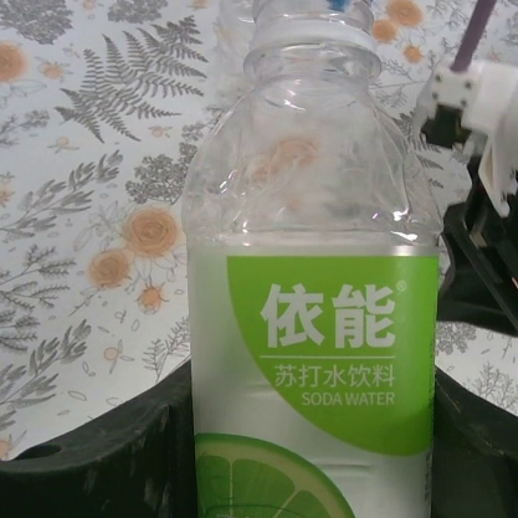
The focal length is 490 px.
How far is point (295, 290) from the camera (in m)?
0.09
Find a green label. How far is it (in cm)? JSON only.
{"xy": [336, 328], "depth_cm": 9.3}
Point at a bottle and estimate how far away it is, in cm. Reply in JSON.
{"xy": [311, 216], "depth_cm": 9.5}
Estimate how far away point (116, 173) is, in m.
0.39
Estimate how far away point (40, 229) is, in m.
0.36
